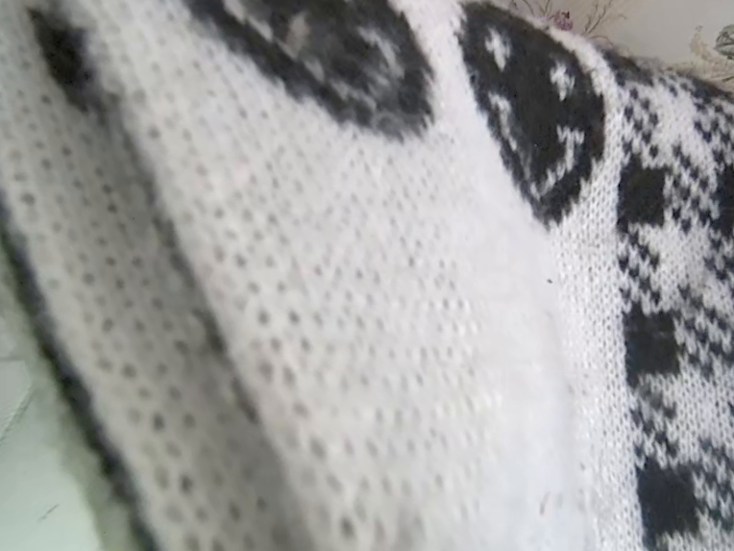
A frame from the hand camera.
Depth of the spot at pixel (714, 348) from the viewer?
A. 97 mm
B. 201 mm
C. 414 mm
B. 201 mm
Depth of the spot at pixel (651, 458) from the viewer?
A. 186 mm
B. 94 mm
A. 186 mm
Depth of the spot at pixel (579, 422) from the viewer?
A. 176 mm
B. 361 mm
A. 176 mm
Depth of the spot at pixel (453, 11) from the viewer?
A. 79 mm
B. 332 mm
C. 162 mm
C. 162 mm
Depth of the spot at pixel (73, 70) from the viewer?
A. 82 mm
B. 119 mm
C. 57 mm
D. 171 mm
A. 82 mm
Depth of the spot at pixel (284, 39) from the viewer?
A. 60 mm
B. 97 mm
B. 97 mm
